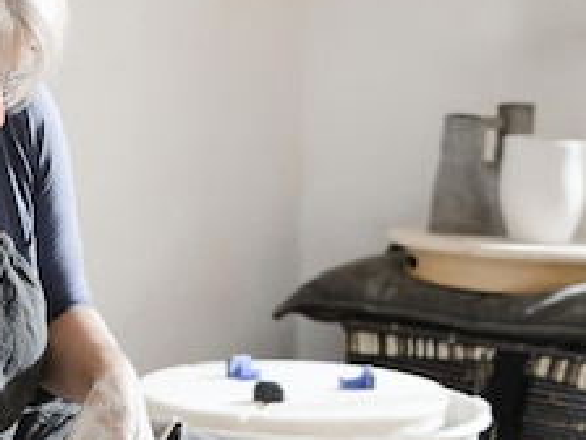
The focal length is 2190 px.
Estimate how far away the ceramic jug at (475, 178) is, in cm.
365.8
